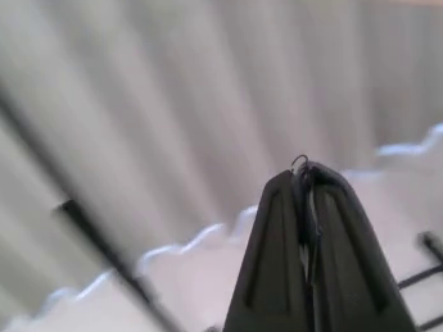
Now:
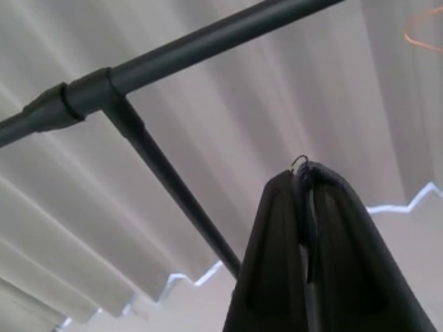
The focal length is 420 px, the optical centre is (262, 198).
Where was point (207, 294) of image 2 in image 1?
[92, 307]
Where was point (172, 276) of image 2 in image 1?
[56, 291]
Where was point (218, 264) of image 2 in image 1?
[104, 273]
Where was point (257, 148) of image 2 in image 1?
[130, 141]
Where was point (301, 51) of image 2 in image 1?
[160, 42]
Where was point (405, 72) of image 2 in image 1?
[259, 65]
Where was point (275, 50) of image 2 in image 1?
[134, 39]
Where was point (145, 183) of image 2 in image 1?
[15, 181]
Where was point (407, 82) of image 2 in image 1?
[263, 75]
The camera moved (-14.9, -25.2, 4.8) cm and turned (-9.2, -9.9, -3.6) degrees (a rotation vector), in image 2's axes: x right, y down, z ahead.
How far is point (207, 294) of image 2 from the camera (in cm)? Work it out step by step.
In image 1: (92, 307)
Lens distortion: small
With the camera's turn undone = (92, 307) rotated by (9.2, 9.9, 3.6) degrees = (171, 226)
Parallax in y = 226 - 294 = -68 px
Pixels from centre = 226 - 198 = 28 px
Depth = (focal length · move down - pixels from centre · move ahead) / parallax = (420 · (-25.2) - 28 · 4.8) / (-68) = (-10584 - 134.4) / (-68) = -10718.4 / (-68) = 157.6 cm
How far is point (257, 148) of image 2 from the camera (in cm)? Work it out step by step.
In image 1: (130, 141)
Lens distortion: small
With the camera's turn undone = (130, 141) rotated by (9.2, 9.9, 3.6) degrees = (209, 68)
Parallax in y = 68 - 148 = -80 px
Pixels from centre = 68 - 198 = -130 px
Depth = (focal length · move down - pixels from centre · move ahead) / parallax = (420 · (-25.2) - (-130) · 4.8) / (-80) = (-10584 - (-624)) / (-80) = -9960 / (-80) = 124.5 cm
